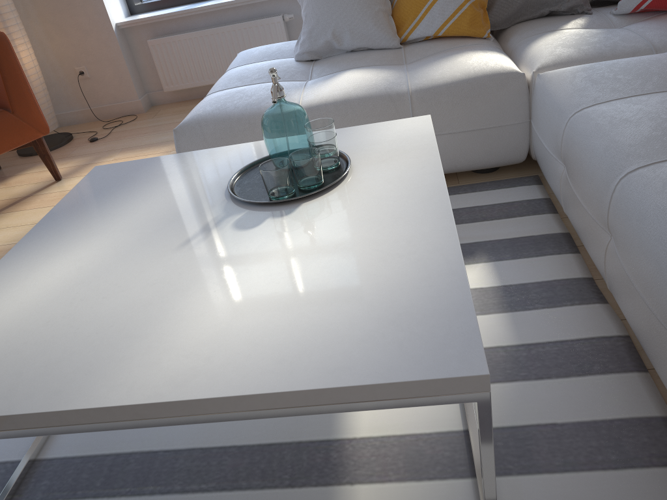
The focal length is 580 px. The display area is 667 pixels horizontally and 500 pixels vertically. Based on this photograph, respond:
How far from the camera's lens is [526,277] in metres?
1.68

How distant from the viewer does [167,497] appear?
49.5 inches

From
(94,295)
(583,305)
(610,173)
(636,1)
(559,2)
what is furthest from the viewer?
(559,2)

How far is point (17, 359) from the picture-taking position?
104cm

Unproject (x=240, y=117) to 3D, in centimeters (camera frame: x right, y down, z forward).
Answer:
(-35, -50, 219)

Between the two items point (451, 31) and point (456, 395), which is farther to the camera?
point (451, 31)

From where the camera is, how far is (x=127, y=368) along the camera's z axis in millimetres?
963

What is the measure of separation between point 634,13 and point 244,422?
2.19m

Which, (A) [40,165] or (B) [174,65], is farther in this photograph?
(B) [174,65]

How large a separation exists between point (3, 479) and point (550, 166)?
1767 millimetres

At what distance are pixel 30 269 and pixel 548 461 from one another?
1.21m

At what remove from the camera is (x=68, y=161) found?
136 inches

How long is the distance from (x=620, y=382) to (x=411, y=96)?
4.02 feet

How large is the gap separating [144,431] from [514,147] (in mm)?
1586

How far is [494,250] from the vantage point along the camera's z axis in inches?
71.9

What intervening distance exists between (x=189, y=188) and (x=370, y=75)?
3.29 feet

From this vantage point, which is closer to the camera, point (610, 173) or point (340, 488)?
point (340, 488)

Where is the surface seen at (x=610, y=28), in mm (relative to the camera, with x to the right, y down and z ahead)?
(1105, -887, 2309)

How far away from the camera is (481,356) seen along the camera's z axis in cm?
84

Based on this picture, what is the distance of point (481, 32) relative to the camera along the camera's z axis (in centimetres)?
241

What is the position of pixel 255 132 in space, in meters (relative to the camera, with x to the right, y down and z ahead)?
(-0.29, -0.45, 2.19)

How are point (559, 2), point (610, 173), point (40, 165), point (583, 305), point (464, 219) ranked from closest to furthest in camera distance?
1. point (610, 173)
2. point (583, 305)
3. point (464, 219)
4. point (559, 2)
5. point (40, 165)

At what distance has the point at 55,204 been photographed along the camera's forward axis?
9.54 feet
